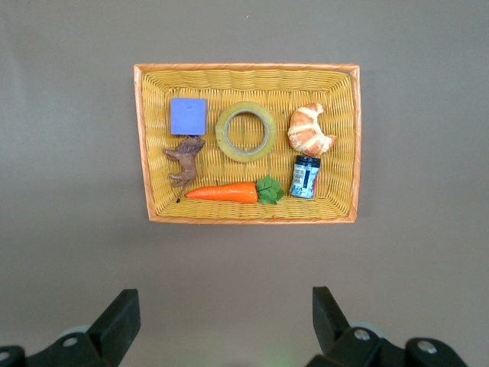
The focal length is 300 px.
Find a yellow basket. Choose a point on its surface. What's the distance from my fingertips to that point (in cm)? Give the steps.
Where the fingertips would meet: at (226, 292), depth: about 16.4 cm
Yellow basket: at (283, 87), depth: about 55.9 cm
Forward = object depth - fingertip depth = 55.9 - 16.4 = 39.5 cm
Right of the fingertips: about 8.0 cm
Down from the fingertips: about -24.4 cm
Total distance = sqrt(forward^2 + right^2 + down^2) = sqrt(39.5^2 + 8.0^2 + (-24.4)^2) = 47.1 cm
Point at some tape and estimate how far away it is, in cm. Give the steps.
Location: (241, 156)
Edge pixels: (225, 110), (267, 153)
Span in the image = sqrt((267 - 225)^2 + (153 - 110)^2) = 60 px
True span: about 11.4 cm
Depth = focal length * true span / span in the image = 300 * 11.4 / 60 = 57.0 cm
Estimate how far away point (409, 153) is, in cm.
59.5
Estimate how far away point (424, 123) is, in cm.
58.5
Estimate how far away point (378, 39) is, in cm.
55.9
